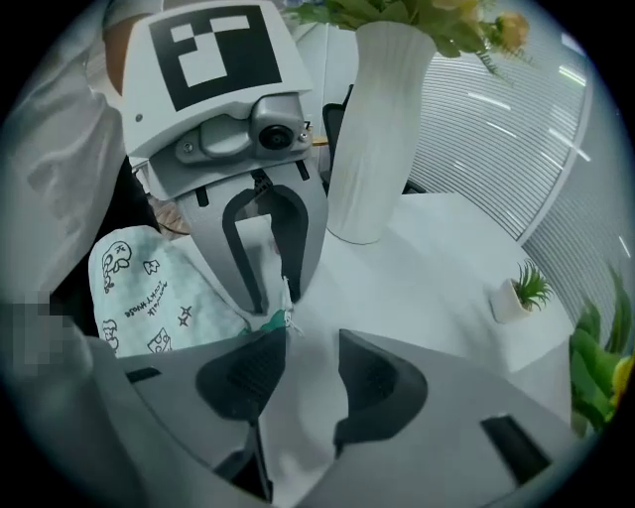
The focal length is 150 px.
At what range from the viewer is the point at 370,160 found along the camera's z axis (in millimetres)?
125

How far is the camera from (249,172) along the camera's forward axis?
0.327 ft

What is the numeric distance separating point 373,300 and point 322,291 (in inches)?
2.03

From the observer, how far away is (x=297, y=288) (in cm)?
13.3

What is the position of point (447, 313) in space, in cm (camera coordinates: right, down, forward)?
(14.9, 6.9, 12.9)

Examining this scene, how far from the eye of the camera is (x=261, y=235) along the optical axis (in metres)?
0.19

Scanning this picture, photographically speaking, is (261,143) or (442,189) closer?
(261,143)

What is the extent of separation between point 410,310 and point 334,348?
0.286 feet

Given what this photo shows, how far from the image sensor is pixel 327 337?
11.4 centimetres

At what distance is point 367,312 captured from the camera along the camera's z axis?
13.1cm

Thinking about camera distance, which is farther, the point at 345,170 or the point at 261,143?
the point at 345,170

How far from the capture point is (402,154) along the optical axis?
119mm

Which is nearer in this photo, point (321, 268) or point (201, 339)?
point (201, 339)

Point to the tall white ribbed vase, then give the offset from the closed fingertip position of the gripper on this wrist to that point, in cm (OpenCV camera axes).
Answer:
(377,138), offset (6.4, -15.6, 0.6)

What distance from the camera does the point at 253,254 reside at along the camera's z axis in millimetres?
168

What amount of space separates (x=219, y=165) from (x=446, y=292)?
0.26 meters

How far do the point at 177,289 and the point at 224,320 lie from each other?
49 mm

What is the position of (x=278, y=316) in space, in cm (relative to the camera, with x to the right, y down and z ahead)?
(-2.9, 5.0, 11.0)
